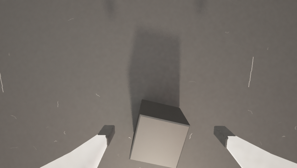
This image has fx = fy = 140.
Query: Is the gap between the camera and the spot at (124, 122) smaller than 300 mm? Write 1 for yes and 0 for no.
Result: 1
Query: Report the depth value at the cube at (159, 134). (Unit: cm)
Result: 12.5
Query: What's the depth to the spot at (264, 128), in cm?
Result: 17.4
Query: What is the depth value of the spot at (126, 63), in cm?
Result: 15.8
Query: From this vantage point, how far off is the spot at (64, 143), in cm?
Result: 17.7
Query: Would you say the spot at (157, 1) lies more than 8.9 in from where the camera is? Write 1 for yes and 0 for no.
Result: 0
